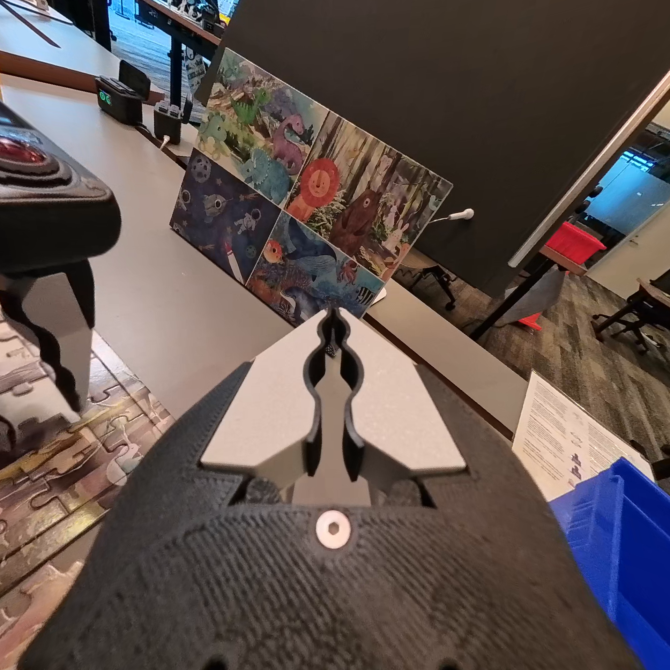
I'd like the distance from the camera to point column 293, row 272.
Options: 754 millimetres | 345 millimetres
345 millimetres
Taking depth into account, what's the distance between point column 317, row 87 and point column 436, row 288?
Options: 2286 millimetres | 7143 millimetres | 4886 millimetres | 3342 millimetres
2286 millimetres
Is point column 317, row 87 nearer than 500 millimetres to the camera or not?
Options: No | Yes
Yes
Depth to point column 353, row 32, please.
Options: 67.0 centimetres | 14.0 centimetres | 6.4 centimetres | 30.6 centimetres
30.6 centimetres
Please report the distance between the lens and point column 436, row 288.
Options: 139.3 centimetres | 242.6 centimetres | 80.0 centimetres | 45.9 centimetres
242.6 centimetres
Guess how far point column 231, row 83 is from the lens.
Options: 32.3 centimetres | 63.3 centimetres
32.3 centimetres
